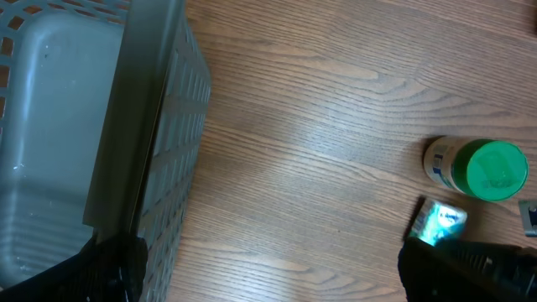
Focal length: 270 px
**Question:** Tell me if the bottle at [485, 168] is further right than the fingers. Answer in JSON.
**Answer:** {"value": true}

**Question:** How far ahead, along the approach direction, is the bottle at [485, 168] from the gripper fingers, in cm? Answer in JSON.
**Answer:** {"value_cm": 18}

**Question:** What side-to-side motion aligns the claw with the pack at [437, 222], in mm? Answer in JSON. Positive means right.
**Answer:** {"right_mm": 227}

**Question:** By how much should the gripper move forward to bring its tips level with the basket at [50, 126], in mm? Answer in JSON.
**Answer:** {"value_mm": 263}

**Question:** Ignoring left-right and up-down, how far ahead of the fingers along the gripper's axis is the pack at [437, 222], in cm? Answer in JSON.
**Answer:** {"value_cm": 22}

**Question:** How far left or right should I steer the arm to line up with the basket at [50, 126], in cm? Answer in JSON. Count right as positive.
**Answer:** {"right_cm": -29}

